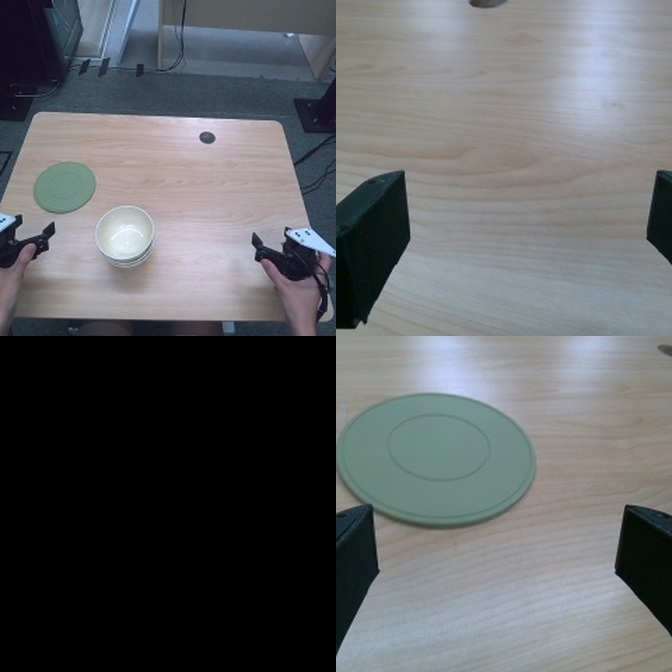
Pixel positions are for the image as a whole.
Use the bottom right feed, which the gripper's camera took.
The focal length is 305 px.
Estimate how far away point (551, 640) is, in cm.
16.3
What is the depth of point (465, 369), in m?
0.348
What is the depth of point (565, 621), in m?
0.171
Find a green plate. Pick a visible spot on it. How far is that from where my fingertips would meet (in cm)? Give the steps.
Where the fingertips would meet: at (496, 524), depth ≈ 11.4 cm
Green plate: at (436, 458), depth ≈ 23.7 cm
Forward = object depth - fingertip depth = 23.7 - 11.4 = 12.3 cm
Right of the fingertips ≈ -3.6 cm
Down from the fingertips ≈ -4.3 cm
Straight-line distance = sqrt(forward^2 + right^2 + down^2) = sqrt(12.3^2 + (-3.6)^2 + (-4.3)^2) = 13.5 cm
